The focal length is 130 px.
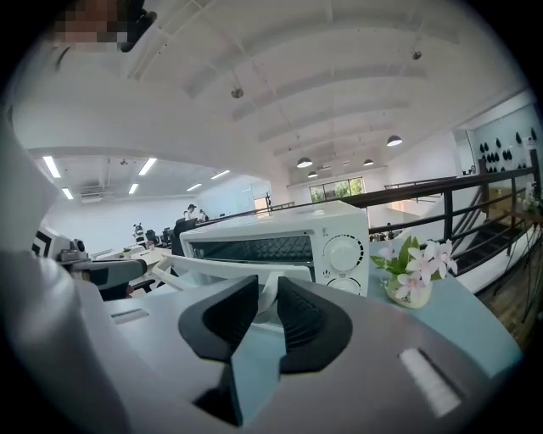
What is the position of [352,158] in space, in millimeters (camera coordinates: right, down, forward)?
(3553, -2422, 4725)

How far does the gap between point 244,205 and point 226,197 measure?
96.2 cm

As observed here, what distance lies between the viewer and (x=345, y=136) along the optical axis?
3.743 meters

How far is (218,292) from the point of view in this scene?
72mm

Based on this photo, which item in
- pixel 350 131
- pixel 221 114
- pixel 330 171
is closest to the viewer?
pixel 221 114

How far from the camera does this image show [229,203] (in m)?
5.417

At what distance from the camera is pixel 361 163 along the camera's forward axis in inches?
182.35

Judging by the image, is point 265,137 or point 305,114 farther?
point 265,137

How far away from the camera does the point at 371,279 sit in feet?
1.092

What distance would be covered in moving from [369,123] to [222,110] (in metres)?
4.455

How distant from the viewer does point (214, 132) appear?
276.4 centimetres

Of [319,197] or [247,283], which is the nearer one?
[247,283]

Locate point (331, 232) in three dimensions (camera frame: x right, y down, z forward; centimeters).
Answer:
(8.0, 2.4, 15.8)

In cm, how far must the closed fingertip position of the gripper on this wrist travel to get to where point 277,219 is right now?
11.8

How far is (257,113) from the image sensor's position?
2726 millimetres

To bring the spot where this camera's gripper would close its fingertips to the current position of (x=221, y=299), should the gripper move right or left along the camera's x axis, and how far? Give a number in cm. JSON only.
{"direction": "left", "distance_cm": 2.2}

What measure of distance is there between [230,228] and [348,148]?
6079 millimetres

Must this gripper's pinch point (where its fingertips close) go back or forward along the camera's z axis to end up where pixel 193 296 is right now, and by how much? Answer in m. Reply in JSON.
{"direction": "back", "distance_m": 0.043}

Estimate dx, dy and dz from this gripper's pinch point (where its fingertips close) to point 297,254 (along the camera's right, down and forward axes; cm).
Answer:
(10.5, 9.3, 34.1)

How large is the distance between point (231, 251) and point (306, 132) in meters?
4.476

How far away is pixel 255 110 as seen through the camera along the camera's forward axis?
2.600 meters

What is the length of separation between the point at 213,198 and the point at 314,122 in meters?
5.066

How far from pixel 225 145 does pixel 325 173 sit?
166.48 inches

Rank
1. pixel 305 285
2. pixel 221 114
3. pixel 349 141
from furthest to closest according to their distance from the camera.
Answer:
pixel 349 141
pixel 221 114
pixel 305 285

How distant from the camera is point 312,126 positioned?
340.5 cm

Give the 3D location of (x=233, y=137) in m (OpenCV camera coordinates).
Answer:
(-1.080, -2.268, 3.352)
